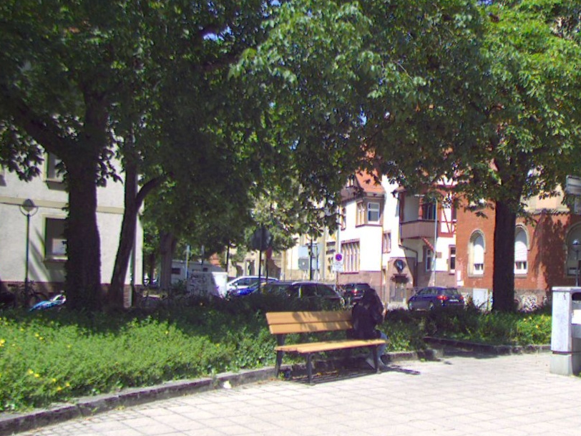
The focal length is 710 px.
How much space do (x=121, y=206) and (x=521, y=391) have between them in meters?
23.7

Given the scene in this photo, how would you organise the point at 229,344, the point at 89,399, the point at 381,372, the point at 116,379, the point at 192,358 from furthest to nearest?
the point at 381,372 → the point at 229,344 → the point at 192,358 → the point at 116,379 → the point at 89,399

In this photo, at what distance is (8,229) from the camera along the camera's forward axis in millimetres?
27188

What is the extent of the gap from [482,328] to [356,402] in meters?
8.39

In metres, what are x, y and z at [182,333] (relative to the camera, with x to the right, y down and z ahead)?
(-1.35, 1.39, 8.87)

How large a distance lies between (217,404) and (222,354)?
1792 mm

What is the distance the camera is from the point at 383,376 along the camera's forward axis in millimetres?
9273

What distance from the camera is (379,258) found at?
60.7 metres

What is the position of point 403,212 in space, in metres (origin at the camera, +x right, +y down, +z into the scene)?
(9.22, -0.43, 57.88)

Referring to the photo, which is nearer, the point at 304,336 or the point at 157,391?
the point at 157,391

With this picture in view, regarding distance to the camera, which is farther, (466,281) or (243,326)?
(466,281)

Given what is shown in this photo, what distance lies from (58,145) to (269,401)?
21.2ft

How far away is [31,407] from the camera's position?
236 inches

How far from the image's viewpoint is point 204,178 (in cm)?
1721

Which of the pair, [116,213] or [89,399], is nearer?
[89,399]

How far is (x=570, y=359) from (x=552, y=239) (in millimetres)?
26492

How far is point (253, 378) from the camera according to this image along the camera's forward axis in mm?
8608

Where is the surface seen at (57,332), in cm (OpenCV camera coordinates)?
(-261, 125, 800)

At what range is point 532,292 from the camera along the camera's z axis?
3600 centimetres

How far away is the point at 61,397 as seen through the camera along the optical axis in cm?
638

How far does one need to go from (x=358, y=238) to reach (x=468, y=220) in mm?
19143

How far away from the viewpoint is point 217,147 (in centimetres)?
1609

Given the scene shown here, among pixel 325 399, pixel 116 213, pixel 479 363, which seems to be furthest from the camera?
pixel 116 213
